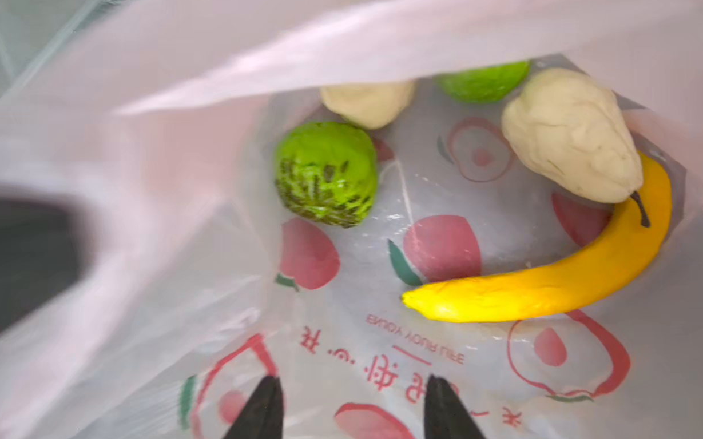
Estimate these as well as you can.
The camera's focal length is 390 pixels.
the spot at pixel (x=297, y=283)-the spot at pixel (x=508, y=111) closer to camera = The spot at pixel (x=508, y=111)
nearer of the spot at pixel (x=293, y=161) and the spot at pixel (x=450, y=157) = The spot at pixel (x=293, y=161)
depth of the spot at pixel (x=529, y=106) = 23 centimetres
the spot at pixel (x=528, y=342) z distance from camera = 26 centimetres
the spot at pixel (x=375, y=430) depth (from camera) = 23 centimetres
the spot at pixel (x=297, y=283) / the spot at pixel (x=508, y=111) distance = 18 centimetres
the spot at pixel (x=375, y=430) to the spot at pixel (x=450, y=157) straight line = 18 centimetres
